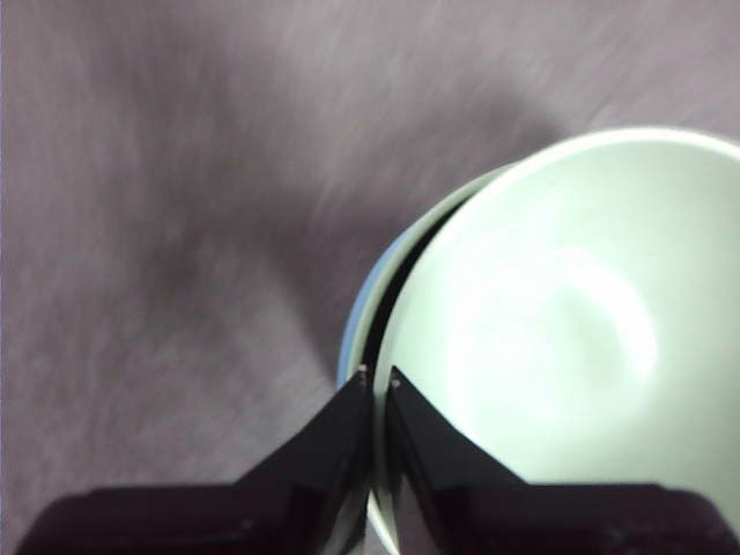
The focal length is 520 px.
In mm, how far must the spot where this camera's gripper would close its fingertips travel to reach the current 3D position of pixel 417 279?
32

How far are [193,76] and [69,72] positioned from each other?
51 millimetres

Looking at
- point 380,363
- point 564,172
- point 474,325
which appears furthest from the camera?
point 474,325

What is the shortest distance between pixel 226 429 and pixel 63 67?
0.17 m

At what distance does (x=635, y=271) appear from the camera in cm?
17.6

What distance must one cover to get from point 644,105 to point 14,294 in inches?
11.73

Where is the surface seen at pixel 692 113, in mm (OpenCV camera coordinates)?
(158, -83, 266)

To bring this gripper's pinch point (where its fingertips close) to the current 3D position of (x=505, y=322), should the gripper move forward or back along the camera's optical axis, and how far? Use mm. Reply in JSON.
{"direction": "forward", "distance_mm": 47}

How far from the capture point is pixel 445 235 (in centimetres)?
11.8

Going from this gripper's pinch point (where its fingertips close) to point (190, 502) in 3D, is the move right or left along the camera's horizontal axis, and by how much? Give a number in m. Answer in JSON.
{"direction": "left", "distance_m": 0.020}

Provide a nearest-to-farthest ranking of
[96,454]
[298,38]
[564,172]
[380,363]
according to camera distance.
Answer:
[380,363], [564,172], [96,454], [298,38]

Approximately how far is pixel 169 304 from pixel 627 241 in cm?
17.5

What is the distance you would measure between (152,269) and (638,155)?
0.603ft

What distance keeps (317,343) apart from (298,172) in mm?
77

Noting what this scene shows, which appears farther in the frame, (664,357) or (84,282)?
(84,282)

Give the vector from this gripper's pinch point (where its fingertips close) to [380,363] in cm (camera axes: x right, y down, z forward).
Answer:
(0.1, -0.7, -1.3)

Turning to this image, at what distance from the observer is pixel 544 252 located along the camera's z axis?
0.17 m

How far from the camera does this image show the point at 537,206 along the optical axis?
6.24 inches

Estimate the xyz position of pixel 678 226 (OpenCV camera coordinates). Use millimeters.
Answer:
(92, -16, 161)

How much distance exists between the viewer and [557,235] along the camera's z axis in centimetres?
17.1

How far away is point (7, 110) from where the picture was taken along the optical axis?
220 mm

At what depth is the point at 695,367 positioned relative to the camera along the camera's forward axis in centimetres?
17.4

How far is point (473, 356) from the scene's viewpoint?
0.18m

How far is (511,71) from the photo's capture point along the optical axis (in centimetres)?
25.7

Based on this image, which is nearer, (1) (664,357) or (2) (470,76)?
(1) (664,357)

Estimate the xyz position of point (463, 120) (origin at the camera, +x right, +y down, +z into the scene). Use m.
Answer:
(0.040, -0.075, 0.249)

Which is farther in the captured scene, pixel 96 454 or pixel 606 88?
pixel 606 88
